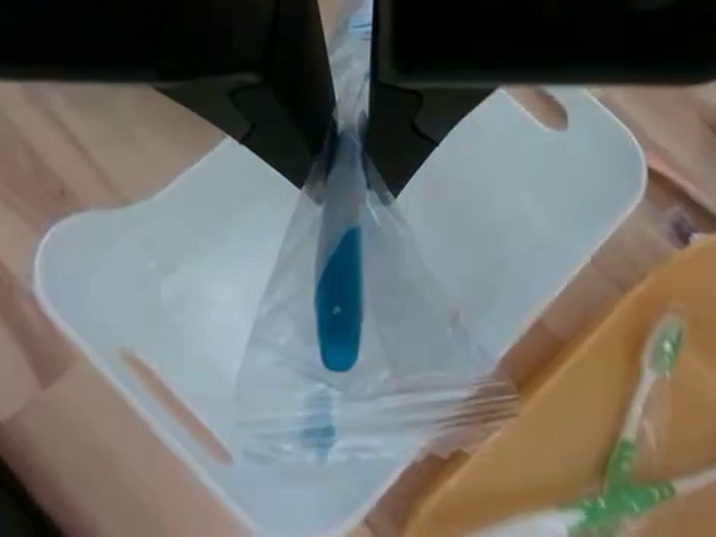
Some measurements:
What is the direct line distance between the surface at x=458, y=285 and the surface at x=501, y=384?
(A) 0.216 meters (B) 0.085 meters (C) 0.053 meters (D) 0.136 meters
C
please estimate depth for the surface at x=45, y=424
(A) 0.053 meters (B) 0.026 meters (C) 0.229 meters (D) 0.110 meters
C
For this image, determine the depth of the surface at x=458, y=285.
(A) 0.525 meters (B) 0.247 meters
B
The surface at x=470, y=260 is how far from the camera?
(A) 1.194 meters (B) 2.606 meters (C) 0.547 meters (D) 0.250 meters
D
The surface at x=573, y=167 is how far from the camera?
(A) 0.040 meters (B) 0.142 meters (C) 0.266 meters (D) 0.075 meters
C
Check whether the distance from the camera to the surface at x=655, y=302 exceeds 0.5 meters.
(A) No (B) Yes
A
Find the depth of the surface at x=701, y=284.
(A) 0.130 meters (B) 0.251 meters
B
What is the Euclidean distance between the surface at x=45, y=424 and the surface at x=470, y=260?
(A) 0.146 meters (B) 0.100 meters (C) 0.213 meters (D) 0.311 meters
C
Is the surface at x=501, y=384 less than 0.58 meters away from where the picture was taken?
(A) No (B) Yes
B
